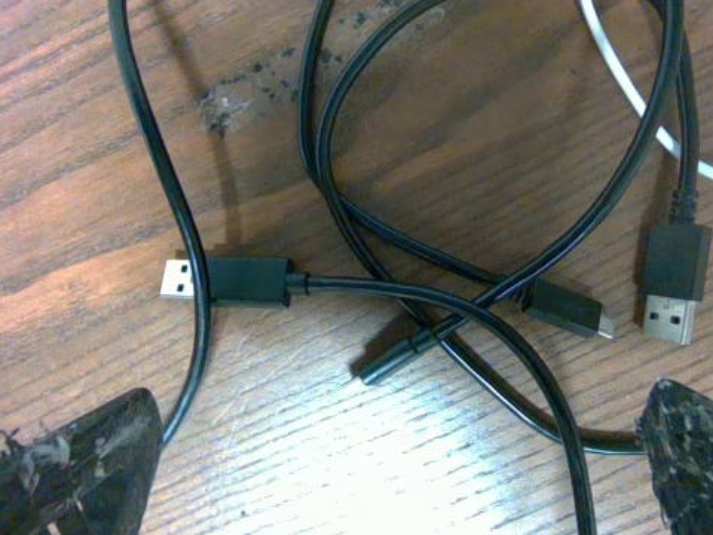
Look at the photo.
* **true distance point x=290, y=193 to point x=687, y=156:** 116 millimetres.
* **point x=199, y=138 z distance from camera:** 156 millimetres.
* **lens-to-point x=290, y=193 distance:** 152 millimetres.
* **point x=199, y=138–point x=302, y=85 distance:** 37 millimetres.
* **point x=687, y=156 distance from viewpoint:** 128 millimetres.
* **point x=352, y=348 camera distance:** 149 millimetres.
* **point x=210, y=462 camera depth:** 156 millimetres.
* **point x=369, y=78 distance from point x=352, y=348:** 83 millimetres.
